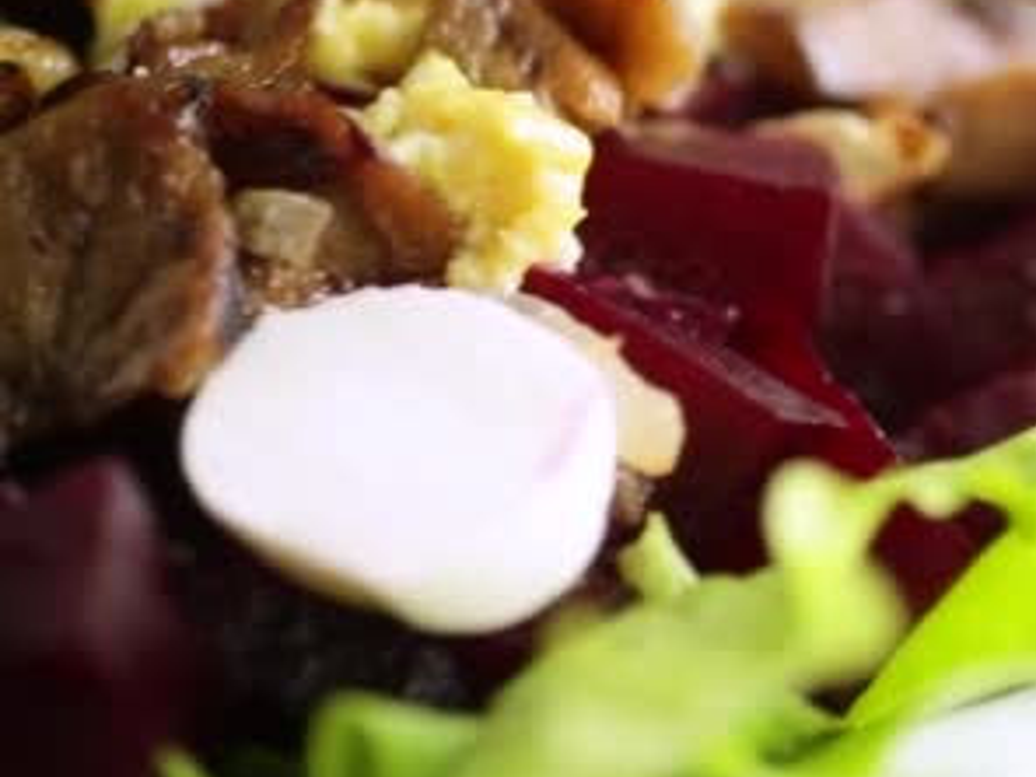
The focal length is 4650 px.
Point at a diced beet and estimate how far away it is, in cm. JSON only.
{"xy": [754, 435], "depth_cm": 31.0}
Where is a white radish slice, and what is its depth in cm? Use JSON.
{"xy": [411, 456], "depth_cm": 28.0}
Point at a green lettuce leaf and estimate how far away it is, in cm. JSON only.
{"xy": [754, 652], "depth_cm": 27.8}
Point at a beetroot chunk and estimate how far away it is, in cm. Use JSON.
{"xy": [988, 299], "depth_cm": 36.9}
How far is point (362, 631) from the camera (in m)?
0.284
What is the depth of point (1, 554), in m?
0.267
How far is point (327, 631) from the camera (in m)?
0.283
